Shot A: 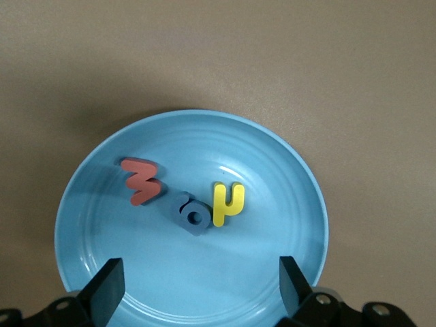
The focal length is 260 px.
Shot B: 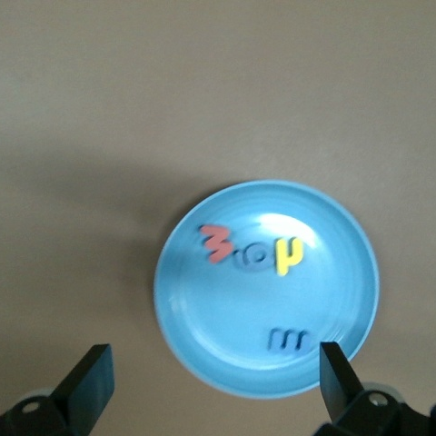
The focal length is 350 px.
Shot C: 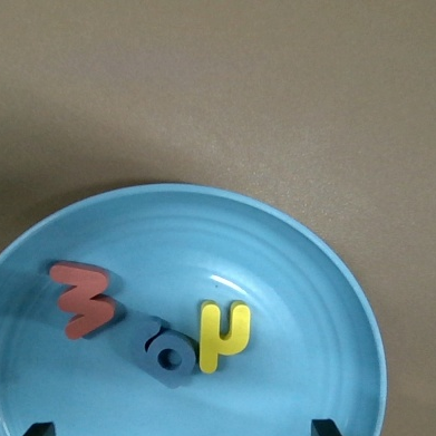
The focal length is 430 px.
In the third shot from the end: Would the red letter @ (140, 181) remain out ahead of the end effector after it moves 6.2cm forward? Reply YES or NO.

NO

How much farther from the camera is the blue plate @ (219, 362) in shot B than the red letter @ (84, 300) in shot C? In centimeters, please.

13.1

